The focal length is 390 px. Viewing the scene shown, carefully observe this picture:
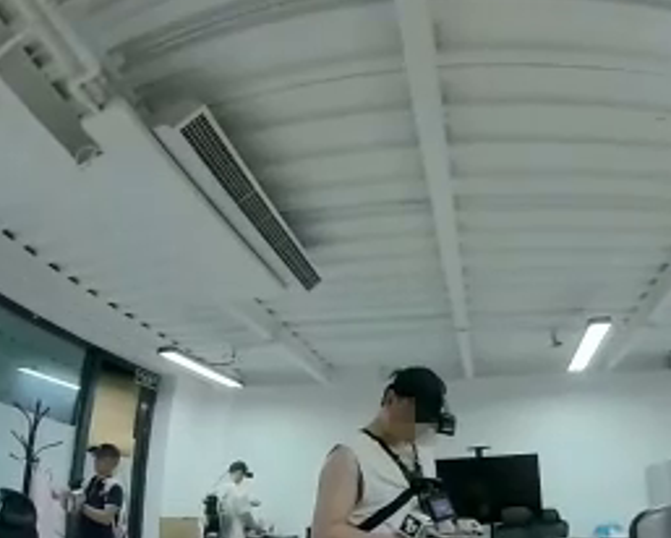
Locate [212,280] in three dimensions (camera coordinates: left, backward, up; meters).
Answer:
(0.891, -3.055, -0.069)

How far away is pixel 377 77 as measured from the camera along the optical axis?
80.40 inches

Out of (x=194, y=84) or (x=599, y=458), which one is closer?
(x=194, y=84)

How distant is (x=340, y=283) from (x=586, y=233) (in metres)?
1.971

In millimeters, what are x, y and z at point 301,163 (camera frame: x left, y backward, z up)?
(216, -2540, 634)

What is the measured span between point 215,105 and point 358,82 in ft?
2.582

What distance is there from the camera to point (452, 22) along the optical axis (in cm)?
173.1

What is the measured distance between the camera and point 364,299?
11.366 feet

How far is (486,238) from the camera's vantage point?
2.721 m

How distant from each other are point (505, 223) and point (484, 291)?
0.759 m

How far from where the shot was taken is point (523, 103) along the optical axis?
1.937 m

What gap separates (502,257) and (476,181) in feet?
2.417

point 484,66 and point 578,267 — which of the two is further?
point 578,267

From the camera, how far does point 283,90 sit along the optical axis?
2.182 metres

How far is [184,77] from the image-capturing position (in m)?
2.163

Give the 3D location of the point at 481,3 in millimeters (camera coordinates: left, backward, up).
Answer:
(-548, -1632, 1236)

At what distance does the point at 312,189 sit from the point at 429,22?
1258 mm

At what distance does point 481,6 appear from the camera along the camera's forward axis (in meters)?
1.640

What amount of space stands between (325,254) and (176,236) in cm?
103.3

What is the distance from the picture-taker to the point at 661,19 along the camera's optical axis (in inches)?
53.80

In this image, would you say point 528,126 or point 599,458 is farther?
point 599,458
